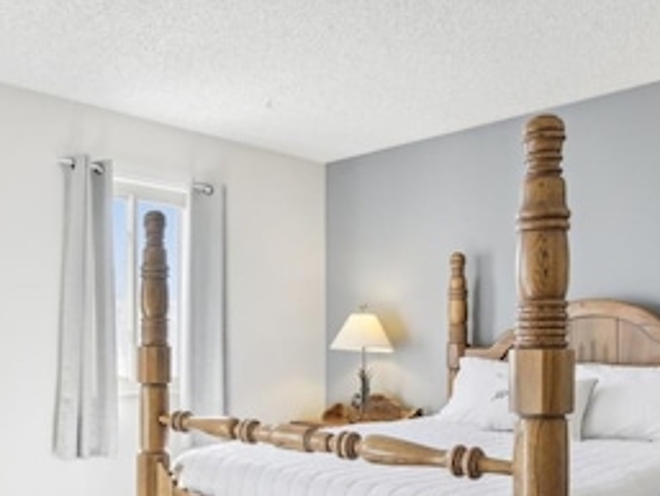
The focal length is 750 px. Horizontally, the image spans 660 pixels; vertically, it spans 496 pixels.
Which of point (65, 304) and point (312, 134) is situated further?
point (312, 134)

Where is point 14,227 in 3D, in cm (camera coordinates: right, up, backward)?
(-159, 10, -365)

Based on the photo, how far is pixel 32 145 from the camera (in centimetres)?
379

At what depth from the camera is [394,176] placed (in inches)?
201

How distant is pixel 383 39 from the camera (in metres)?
3.42

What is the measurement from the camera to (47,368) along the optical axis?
3.69 metres

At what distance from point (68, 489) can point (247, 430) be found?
175 cm

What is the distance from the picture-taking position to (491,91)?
4.13m

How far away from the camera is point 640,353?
3881 mm

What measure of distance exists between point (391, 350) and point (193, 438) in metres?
1.38

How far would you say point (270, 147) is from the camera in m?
5.06

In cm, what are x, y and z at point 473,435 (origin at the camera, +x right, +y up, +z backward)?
(63, -85, -342)

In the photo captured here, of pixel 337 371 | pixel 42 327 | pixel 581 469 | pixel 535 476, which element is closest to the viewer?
pixel 535 476

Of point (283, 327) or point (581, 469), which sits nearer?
point (581, 469)

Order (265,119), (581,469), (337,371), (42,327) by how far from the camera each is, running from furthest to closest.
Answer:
(337,371), (265,119), (42,327), (581,469)

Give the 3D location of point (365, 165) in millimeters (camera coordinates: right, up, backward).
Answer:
(205, 522, -5279)

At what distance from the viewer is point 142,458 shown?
9.19 ft

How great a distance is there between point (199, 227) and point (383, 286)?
1.30 meters

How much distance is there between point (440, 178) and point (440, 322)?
0.88 m

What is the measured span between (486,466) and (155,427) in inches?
56.9

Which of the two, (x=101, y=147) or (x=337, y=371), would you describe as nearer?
(x=101, y=147)

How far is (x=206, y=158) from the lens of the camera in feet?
15.4

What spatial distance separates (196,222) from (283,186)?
0.84 m
